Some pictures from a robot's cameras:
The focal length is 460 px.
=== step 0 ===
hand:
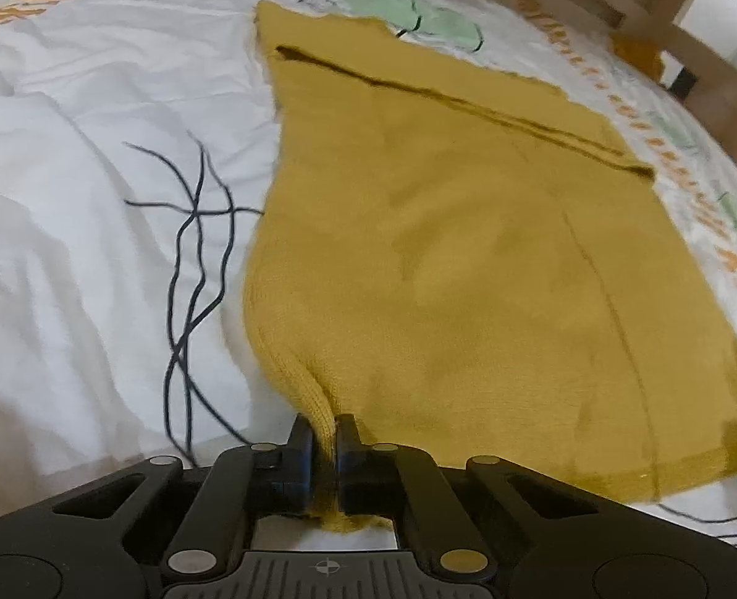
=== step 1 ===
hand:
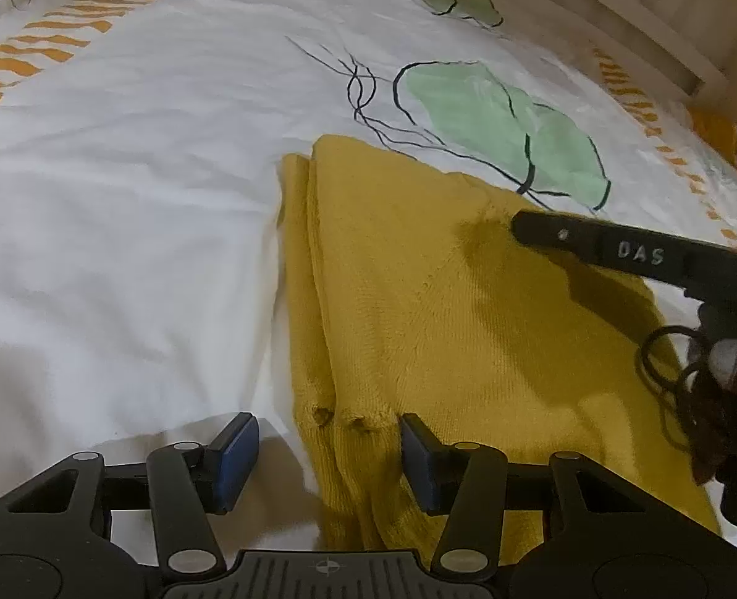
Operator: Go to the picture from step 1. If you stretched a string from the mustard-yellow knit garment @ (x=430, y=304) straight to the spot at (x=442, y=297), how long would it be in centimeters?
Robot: 0.8
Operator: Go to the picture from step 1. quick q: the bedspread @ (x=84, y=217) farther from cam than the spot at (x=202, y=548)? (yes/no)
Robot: yes
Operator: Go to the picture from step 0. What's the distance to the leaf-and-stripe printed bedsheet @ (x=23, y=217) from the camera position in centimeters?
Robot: 14.2
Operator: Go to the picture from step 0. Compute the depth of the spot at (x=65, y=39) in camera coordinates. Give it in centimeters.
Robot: 25.2
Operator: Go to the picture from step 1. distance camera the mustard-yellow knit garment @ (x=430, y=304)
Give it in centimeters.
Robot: 18.1
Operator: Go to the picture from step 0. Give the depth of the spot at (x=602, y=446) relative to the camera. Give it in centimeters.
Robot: 18.7
